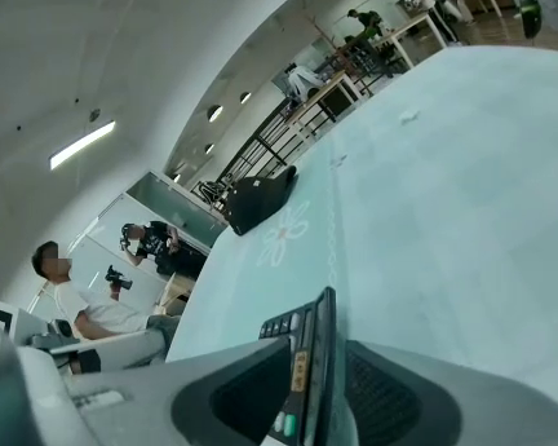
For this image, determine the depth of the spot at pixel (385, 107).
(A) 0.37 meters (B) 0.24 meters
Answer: A
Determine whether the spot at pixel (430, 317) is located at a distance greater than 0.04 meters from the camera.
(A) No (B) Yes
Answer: B
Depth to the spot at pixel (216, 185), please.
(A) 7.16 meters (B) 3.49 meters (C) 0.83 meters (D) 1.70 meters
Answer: B
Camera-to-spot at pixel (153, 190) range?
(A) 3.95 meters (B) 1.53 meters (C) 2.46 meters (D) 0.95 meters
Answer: A
